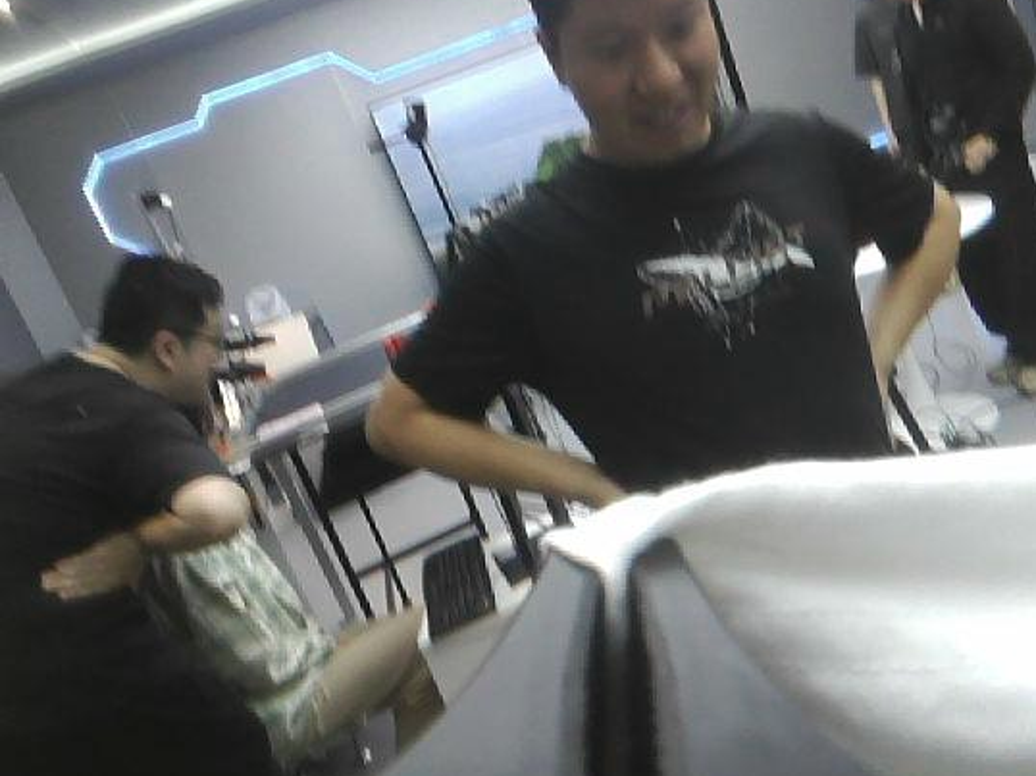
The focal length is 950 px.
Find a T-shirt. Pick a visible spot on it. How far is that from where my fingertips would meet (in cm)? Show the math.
Where the fingertips would meet: pixel (621, 605), depth ≈ 12.0 cm
T-shirt: pixel (674, 301), depth ≈ 93.8 cm
Ahead = object depth - fingertip depth = 93.8 - 12.0 = 81.8 cm
Right of the fingertips ≈ 6.4 cm
Down from the fingertips ≈ -8.5 cm
Total distance = √(ahead² + right² + down²) = √(81.8² + 6.4² + (-8.5)²) = 82.5 cm
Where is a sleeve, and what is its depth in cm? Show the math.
Location: (472, 349)
Opposite edges: (431, 406), (518, 294)
Span in pixels = √((518 - 431)² + (406 - 294)²) = 142 px
Physical span ≈ 15.7 cm
Distance from the camera = focal length · physical span / span in pixels = 950 · 15.7 / 142 = 105.0 cm
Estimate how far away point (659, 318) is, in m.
0.94
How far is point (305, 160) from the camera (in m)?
5.52
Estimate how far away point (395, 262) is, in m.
5.63
